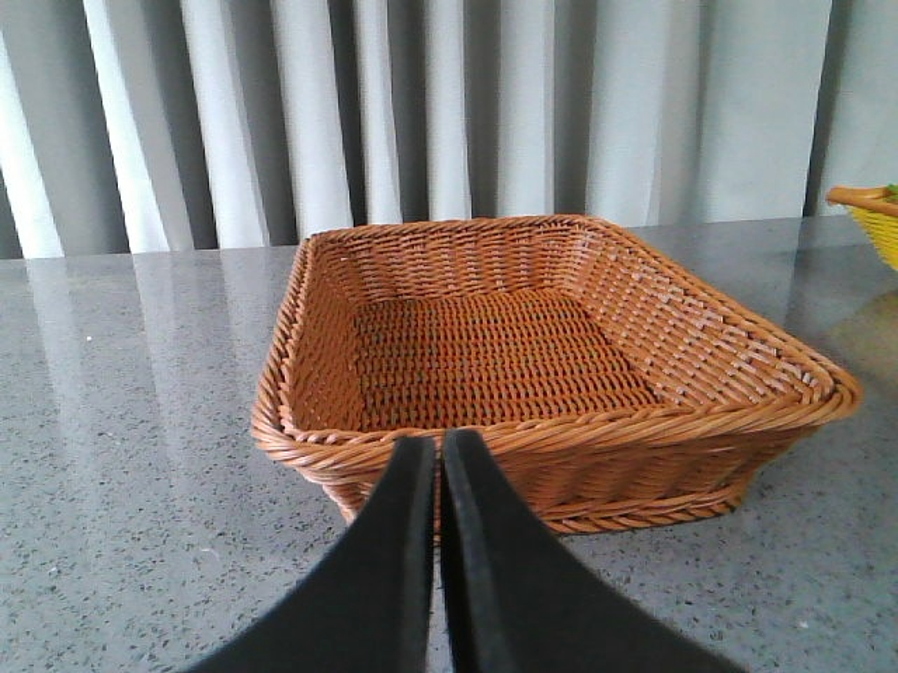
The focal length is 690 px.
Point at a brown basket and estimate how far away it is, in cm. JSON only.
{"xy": [786, 380], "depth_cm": 30.6}
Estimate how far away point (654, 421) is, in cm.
24.8
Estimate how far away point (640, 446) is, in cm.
25.0
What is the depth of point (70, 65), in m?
0.694
